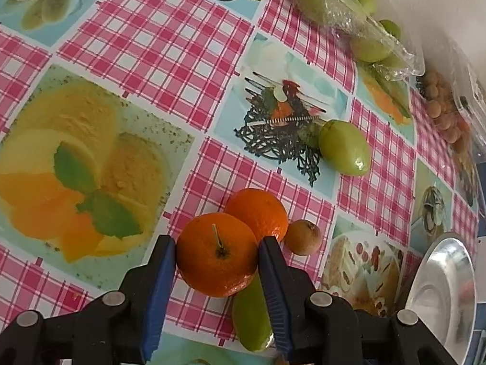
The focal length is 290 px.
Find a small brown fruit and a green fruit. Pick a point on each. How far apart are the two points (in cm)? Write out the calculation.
Small brown fruit: at (302, 240), depth ≈ 18.8 cm
Green fruit: at (342, 142), depth ≈ 21.4 cm
Offset in the image plane ≈ 7.9 cm
Depth offset = 21.4 − 18.8 = 2.6 cm
Total distance = √(offset in the image plane² + depth offset²) = √(7.9² + 2.6²) = 8.3 cm
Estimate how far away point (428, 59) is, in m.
0.381
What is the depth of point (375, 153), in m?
0.274
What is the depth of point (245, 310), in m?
0.154
